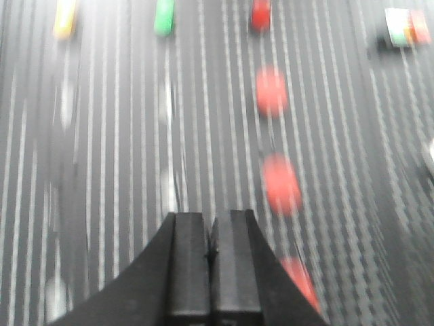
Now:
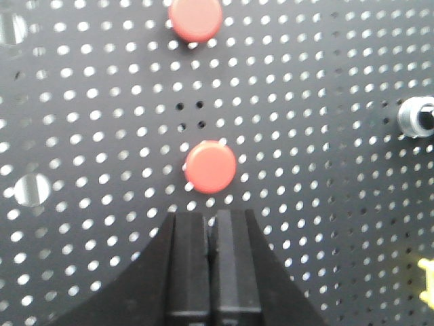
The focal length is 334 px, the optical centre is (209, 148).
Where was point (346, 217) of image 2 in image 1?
[391, 237]
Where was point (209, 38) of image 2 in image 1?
[279, 104]
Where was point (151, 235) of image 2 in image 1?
hidden
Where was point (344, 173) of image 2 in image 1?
[386, 201]
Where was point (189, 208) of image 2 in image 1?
[265, 215]
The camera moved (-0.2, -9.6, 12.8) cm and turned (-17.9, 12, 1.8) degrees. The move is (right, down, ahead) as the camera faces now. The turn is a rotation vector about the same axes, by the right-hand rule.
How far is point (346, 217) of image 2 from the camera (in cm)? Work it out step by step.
In image 1: (391, 237)
Lens distortion: small
Without the rotation = (391, 237) rotated by (17.9, -12, -1.8) degrees = (305, 123)
Shift in y = 123 - 217 = -94 px
Pixels from centre = 123 - 148 = -25 px
Depth = (focal length · move down - pixels from centre · move ahead) / shift = (334 · (-9.6) - (-25) · 12.8) / (-94) = (-3206.4 - (-320)) / (-94) = -2886.4 / (-94) = 30.7 cm
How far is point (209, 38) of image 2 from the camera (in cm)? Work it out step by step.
In image 1: (279, 104)
Lens distortion: small
Without the rotation = (279, 104) rotated by (17.9, -12, -1.8) degrees = (207, -10)
Shift in y = -10 - 38 = -48 px
Pixels from centre = -10 - 148 = -158 px
Depth = (focal length · move down - pixels from centre · move ahead) / shift = (334 · (-9.6) - (-158) · 12.8) / (-48) = (-3206.4 - (-2022.4)) / (-48) = -1184 / (-48) = 24.7 cm
